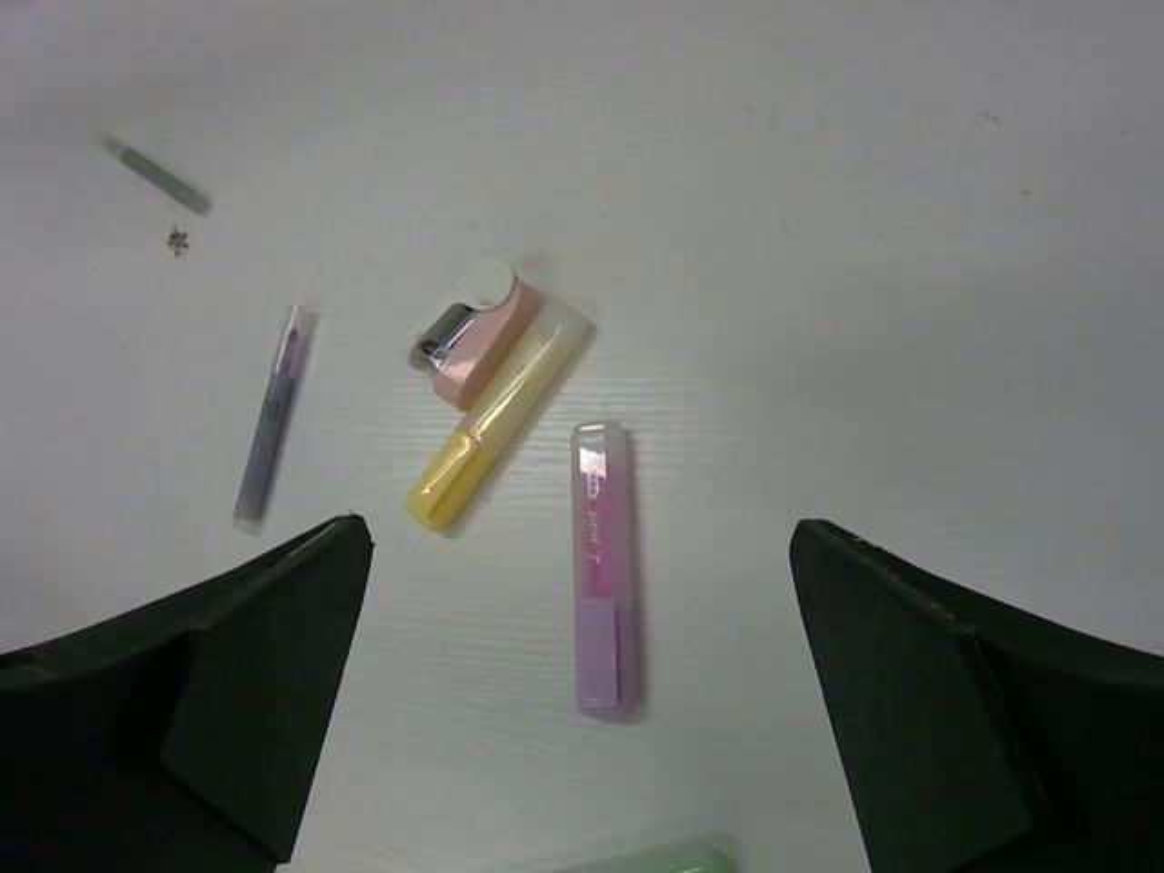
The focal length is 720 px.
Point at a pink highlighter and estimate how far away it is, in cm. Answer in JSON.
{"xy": [604, 564], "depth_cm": 28.3}
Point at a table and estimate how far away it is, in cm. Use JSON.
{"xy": [910, 219], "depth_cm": 29.1}
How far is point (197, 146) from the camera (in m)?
0.444
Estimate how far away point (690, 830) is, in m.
0.261
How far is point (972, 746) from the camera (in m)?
0.080
